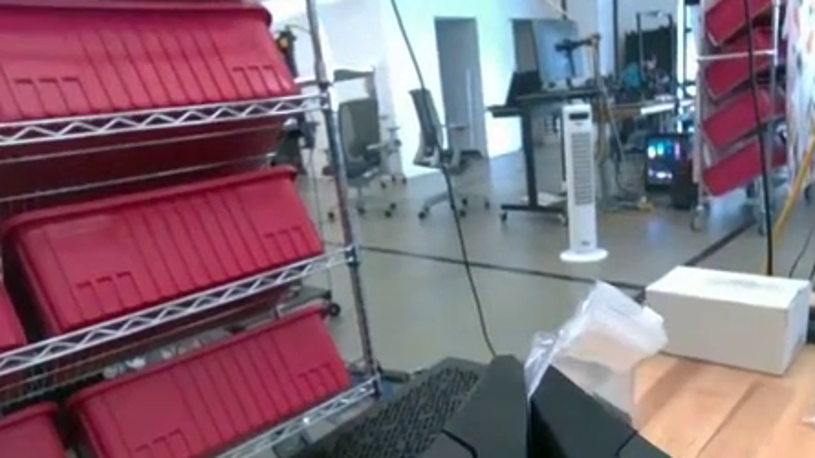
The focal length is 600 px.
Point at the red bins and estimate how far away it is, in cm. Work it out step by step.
Pixel: (99, 224)
Opposite edges: (24, 279), (297, 195)
Span in pixels = √((297 - 24)² + (279 - 195)²) = 286 px
Actual span ≈ 51.4 cm
Distance = focal length · actual span / span in pixels = 600 · 51.4 / 286 = 107.8 cm
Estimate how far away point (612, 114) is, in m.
4.20
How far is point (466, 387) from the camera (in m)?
0.99
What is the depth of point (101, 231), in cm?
104.3
